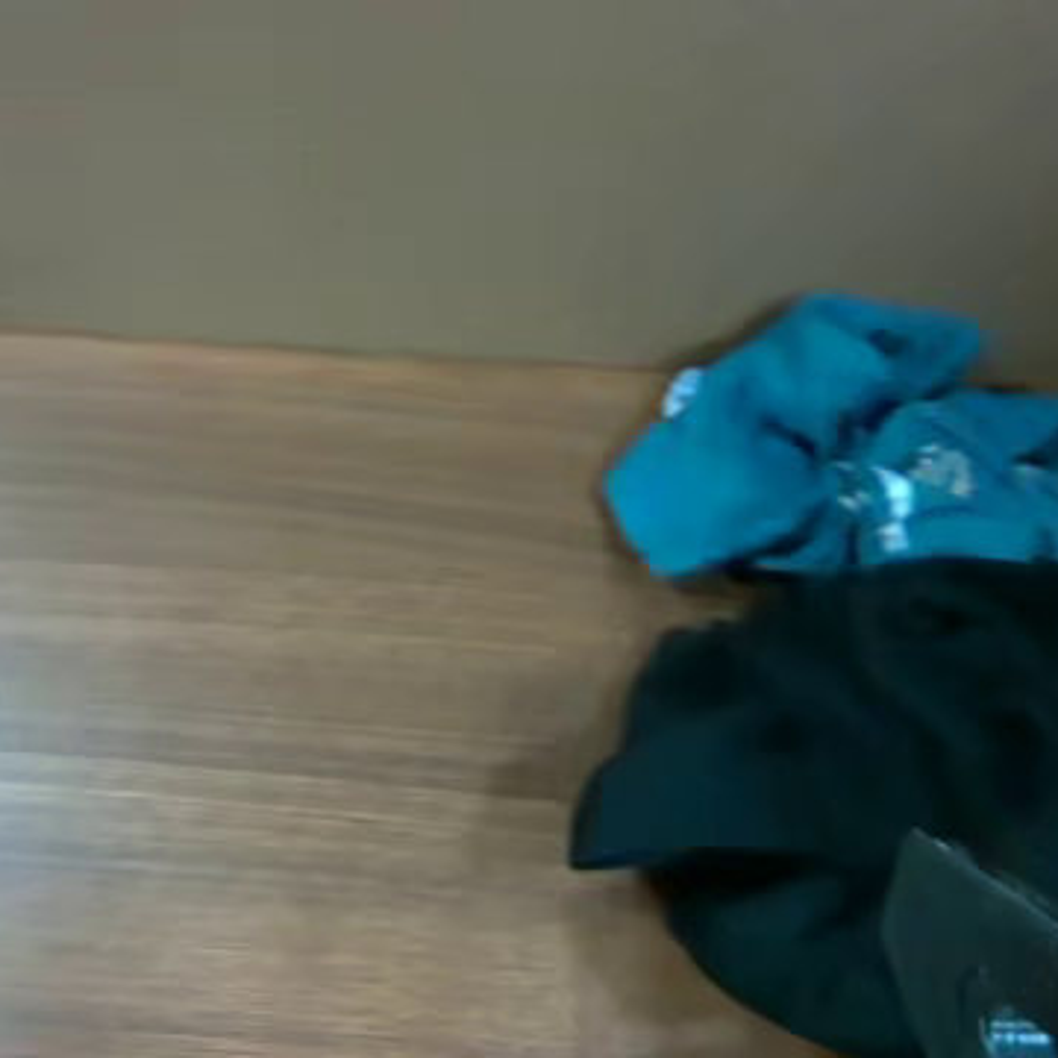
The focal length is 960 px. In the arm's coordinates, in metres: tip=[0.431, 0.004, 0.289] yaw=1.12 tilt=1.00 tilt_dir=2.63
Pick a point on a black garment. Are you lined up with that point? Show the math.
Black garment: pixel (947, 700)
Where the gripper would land, going straight down: below the picture
Error right in the picture ≈ 0.188 m
Error up in the picture ≈ 0.104 m
Picture right, in the arm's axes = (cos(yaw), sin(yaw)) = (cos(1.12), sin(1.12)) = (0.436, 0.900)
Picture up, in the arm's axes = (-sin(yaw), cos(yaw)) = (-0.900, 0.436)
Move = error right · picture right + error up · picture up = 0.188 · (0.436, 0.900) + 0.104 · (-0.900, 0.436) = (-0.012, 0.215) m
Goal = tip + move = (0.431, 0.004) + (-0.012, 0.215) = (0.419, 0.219) m
Distance to move = √((-0.012)² + 0.215²) = 0.215 m
Lined up (within 0.02 m)? 0.215 ≥ 0.02, so no
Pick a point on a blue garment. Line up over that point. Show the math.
Blue garment: pixel (830, 465)
Where the gripper would land, going straight down: below the picture
Error right in the picture ≈ 0.204 m
Error up in the picture ≈ 0.250 m
Picture right, in the arm's axes = (cos(yaw), sin(yaw)) = (cos(1.12), sin(1.12)) = (0.436, 0.900)
Picture up, in the arm's axes = (-sin(yaw), cos(yaw)) = (-0.900, 0.436)
Move = error right · picture right + error up · picture up = 0.204 · (0.436, 0.900) + 0.250 · (-0.900, 0.436) = (-0.136, 0.293) m
Goal = tip + move = (0.431, 0.004) + (-0.136, 0.293) = (0.295, 0.297) m
Distance to move = √((-0.136)² + 0.293²) = 0.323 m
Lined up already (within 0.02 m)? 0.323 ≥ 0.02, so no
